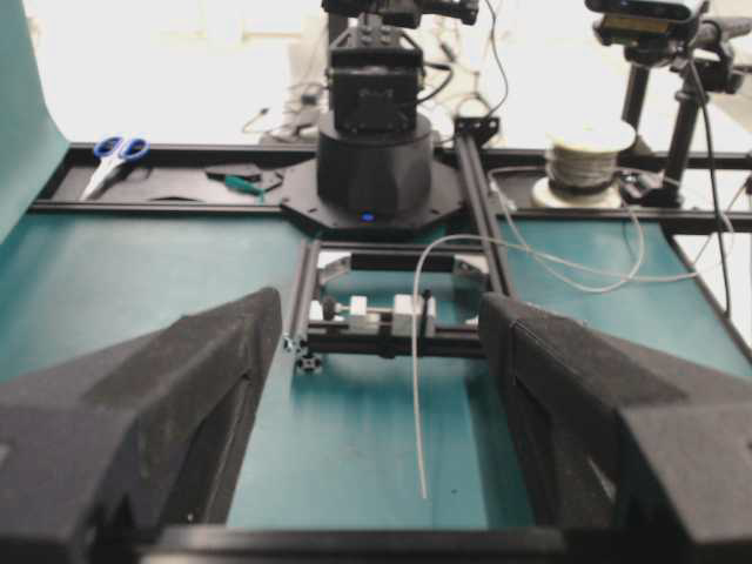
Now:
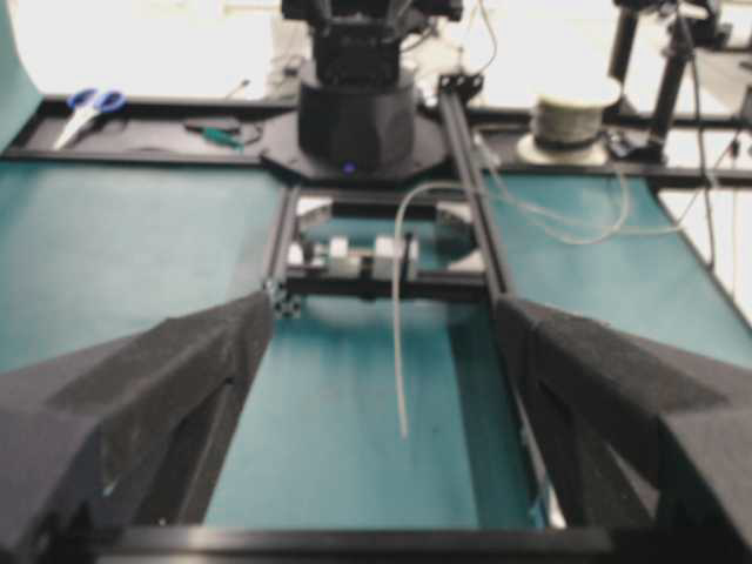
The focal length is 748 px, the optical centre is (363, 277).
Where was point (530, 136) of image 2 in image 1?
[546, 180]
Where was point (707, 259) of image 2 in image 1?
[723, 306]
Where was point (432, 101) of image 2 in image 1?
[449, 144]
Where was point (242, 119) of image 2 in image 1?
[262, 165]
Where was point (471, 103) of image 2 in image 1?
[487, 145]
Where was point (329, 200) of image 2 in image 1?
[348, 252]
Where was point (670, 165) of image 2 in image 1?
[685, 207]
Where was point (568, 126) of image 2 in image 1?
[583, 170]
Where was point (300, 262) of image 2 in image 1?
[320, 318]
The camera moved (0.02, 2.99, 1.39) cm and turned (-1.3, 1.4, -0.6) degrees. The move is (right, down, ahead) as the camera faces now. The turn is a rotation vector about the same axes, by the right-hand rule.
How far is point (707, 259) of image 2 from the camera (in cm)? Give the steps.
Match in image 1: (723, 306)
Lens distortion: small
With the camera's turn undone = (723, 306) rotated by (1.3, -1.4, 0.6) degrees = (700, 292)
Parallax in y = 292 − 259 = 33 px
Pixels from centre = 292 − 277 = 15 px
Depth = (focal length × move down − pixels from centre × move ahead) / parallax = (748 × 2.99 − 15 × 1.39) / 33 = (2236.52 − 20.85) / 33 = 2215.67 / 33 = 67.1 cm
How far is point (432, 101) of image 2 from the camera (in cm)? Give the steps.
Match in image 1: (449, 144)
Lens distortion: small
With the camera's turn undone = (449, 144) rotated by (1.3, -1.4, 0.6) degrees = (432, 128)
Parallax in y = 128 − 101 = 27 px
Pixels from centre = 128 − 277 = -149 px
Depth = (focal length × move down − pixels from centre × move ahead) / parallax = (748 × 2.99 − (-149) × 1.39) / 27 = (2236.52 − (-207.11)) / 27 = 2443.63 / 27 = 90.5 cm
